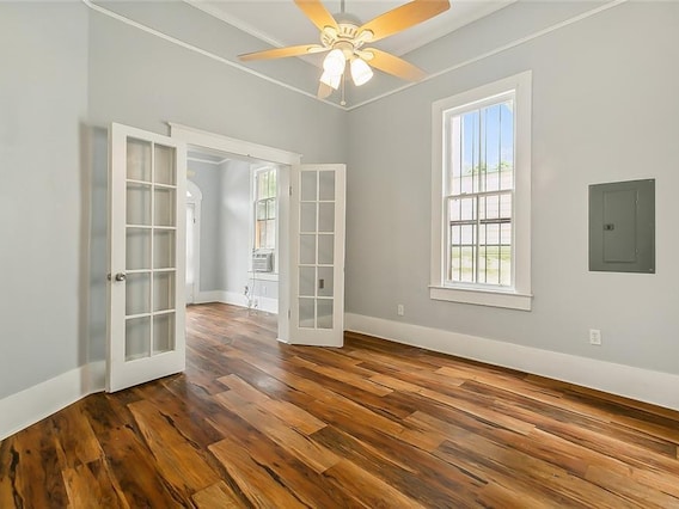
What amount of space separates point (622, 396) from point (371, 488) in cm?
229

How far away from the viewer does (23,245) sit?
2227 mm

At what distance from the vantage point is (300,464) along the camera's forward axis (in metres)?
1.82

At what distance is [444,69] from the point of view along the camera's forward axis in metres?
3.74

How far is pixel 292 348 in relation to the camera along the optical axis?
157 inches

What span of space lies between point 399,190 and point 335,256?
45.3 inches

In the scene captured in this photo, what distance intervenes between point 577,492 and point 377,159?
3.79 m

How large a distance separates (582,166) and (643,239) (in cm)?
73

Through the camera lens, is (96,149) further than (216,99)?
No

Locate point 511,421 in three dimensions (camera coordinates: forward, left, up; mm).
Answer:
(2295, -1159, -1125)

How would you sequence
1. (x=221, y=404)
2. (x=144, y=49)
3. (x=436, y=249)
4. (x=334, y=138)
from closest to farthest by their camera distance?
1. (x=221, y=404)
2. (x=144, y=49)
3. (x=436, y=249)
4. (x=334, y=138)

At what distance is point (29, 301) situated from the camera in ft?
7.44

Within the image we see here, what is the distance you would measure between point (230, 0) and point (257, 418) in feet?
12.2

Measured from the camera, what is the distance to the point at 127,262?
2.93 m

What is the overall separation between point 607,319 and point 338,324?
2578mm

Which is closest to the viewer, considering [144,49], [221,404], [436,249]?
[221,404]

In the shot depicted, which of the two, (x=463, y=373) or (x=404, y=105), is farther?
(x=404, y=105)

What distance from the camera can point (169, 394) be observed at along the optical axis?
2.69 metres

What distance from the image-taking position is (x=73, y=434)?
2.13 meters

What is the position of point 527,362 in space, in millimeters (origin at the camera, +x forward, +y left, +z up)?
(3175, -1761, -1010)

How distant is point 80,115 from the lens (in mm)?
2648

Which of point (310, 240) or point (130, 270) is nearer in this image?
point (130, 270)

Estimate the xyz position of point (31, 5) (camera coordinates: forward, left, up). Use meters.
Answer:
(2.25, 2.01, 1.63)
